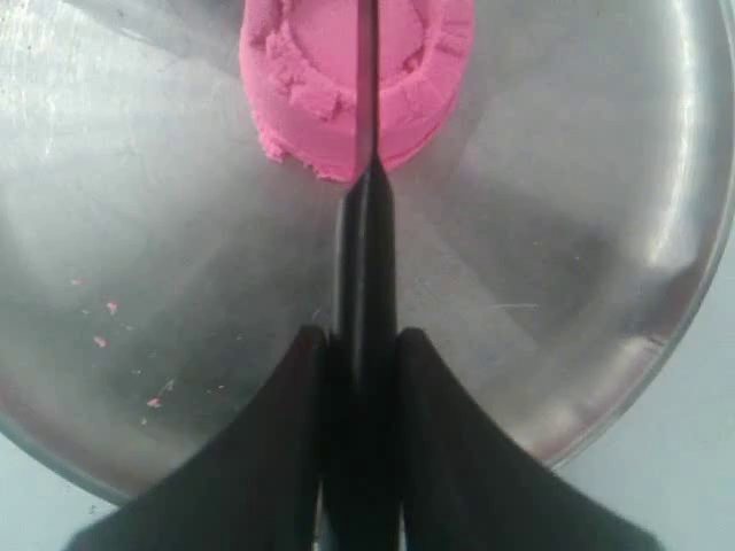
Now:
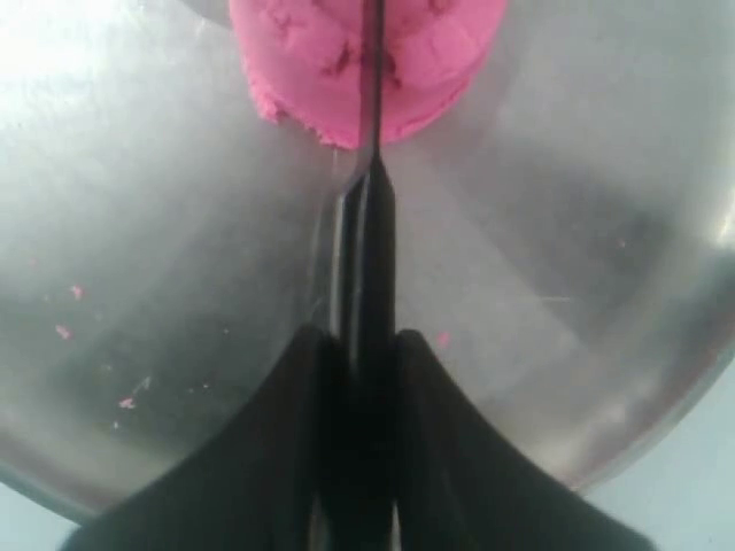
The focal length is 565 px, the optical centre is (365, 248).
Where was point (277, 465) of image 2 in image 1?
on the gripper
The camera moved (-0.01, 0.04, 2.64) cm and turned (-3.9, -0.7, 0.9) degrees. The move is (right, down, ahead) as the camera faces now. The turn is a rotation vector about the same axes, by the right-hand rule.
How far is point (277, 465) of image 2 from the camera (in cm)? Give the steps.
Match in image 1: it moves with the camera, so can't triangulate
Estimated depth ≈ 7.3 cm
